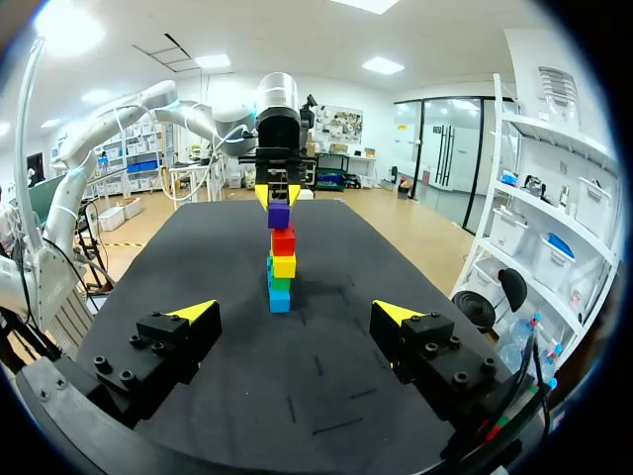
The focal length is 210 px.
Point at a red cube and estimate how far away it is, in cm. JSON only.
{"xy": [282, 237], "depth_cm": 29.7}
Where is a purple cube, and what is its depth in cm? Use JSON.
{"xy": [278, 210], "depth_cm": 29.5}
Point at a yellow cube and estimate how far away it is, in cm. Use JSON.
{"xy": [284, 264], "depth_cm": 29.4}
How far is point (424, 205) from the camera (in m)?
3.849
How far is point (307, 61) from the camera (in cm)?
304.2
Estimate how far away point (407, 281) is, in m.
0.398
